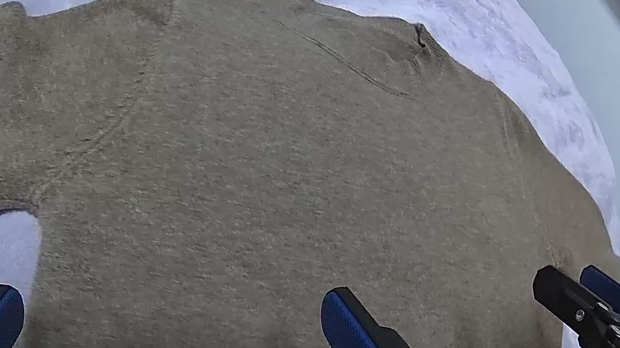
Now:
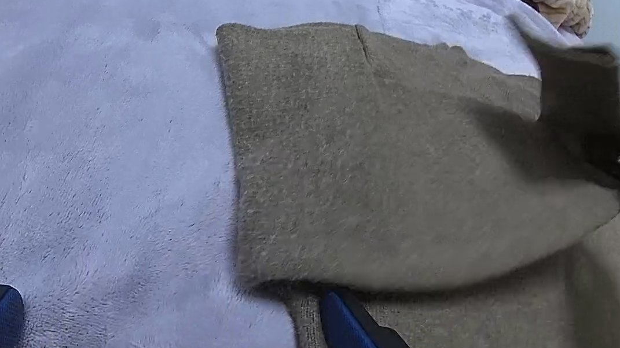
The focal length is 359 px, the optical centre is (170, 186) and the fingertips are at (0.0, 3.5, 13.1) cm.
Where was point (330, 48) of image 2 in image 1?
[135, 11]
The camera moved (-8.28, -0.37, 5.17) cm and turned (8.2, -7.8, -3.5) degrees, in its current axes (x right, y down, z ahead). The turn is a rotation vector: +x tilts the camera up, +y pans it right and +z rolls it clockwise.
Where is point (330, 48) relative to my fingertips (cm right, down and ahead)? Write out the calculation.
In image 1: (135, 11)
Lens distortion: too large to triangulate
Depth by eye ≈ 19.1 cm
Right of the camera ≈ 9.7 cm
Down from the camera ≈ -8.4 cm
Offset = (right, down, depth) − fingertips = (9.7, -8.4, 19.1) − (0.0, 3.5, 13.1) = (9.7, -11.9, 6.0) cm
Between the fingers? no
